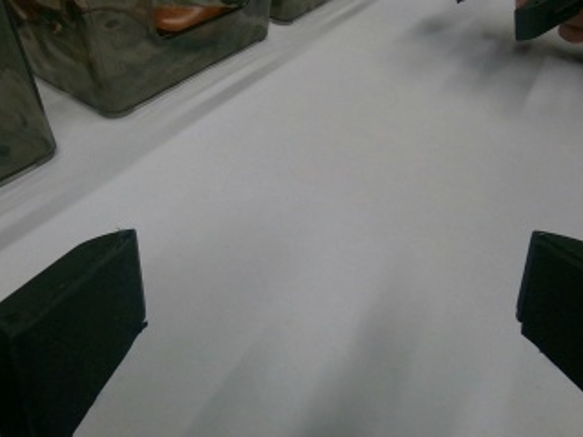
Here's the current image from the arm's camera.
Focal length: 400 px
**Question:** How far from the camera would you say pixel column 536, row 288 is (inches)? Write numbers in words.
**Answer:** Three inches

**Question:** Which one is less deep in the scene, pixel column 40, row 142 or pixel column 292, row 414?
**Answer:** Pixel column 292, row 414

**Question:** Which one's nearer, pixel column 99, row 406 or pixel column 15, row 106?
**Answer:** Pixel column 99, row 406

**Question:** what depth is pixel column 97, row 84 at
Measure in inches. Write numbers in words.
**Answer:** Eight inches

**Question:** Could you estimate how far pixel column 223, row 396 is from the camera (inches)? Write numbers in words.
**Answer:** Five inches

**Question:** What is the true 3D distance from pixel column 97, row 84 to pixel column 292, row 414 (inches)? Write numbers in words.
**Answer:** Seven inches

